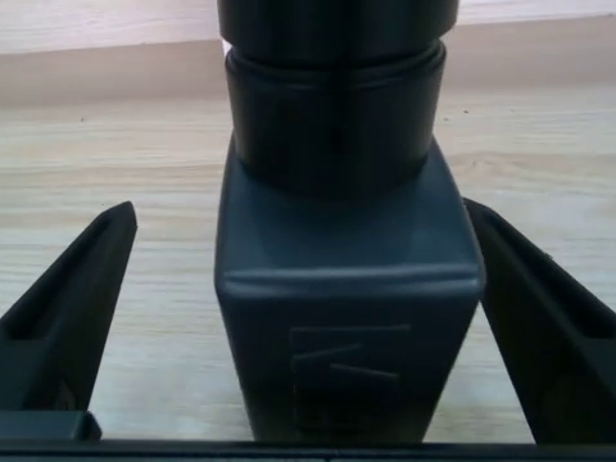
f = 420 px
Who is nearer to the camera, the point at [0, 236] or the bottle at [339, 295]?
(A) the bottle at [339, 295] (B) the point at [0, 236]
A
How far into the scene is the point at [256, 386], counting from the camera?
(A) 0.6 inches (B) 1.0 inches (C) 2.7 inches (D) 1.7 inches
C
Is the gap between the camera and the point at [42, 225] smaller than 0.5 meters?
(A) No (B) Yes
B
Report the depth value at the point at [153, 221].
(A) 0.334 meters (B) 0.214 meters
B
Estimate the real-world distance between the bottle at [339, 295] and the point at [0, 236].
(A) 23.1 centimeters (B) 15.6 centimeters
A
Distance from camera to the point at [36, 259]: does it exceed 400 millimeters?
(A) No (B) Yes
A
